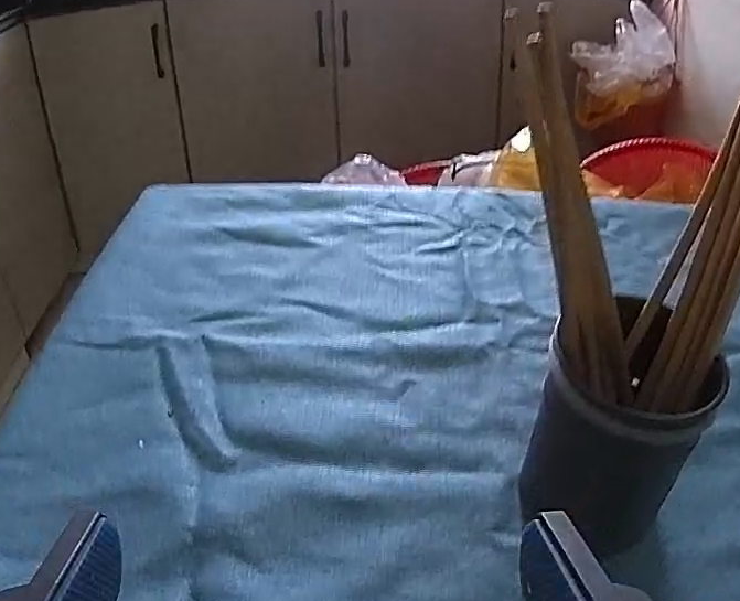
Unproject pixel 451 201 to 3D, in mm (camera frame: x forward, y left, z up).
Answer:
(591, -72, 87)

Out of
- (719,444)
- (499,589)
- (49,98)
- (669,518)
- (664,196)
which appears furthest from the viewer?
(49,98)

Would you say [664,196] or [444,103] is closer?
[664,196]

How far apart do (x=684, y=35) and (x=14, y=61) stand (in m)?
1.445

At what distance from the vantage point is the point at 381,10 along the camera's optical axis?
54.08 inches

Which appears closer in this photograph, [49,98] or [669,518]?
[669,518]

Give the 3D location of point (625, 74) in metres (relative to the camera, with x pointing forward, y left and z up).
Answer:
(1.202, -0.499, 0.441)

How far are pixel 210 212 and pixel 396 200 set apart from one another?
16.3 centimetres

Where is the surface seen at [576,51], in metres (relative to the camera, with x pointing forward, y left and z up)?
(1.262, -0.419, 0.504)

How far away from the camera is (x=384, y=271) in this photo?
0.500 m

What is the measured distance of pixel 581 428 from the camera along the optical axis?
0.877 feet

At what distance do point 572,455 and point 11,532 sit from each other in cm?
28.1

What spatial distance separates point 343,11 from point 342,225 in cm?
99.6

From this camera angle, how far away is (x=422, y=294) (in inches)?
18.80

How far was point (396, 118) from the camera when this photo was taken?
1.522 meters

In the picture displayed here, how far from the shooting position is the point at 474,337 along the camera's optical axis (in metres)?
0.439

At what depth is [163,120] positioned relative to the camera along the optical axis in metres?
1.535

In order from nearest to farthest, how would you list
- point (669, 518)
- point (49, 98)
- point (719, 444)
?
point (669, 518), point (719, 444), point (49, 98)

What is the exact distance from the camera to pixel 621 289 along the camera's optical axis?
0.491 metres

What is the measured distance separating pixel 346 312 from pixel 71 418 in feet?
0.638

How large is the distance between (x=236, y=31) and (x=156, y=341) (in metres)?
1.167

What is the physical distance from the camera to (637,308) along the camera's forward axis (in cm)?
30.4
